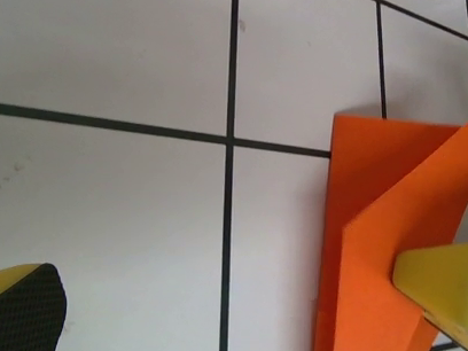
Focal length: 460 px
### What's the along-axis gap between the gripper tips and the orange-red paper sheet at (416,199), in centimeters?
approx. 10.1 cm

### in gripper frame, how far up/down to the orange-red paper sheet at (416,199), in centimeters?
5.1 cm down

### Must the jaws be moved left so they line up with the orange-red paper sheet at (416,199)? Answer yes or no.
no

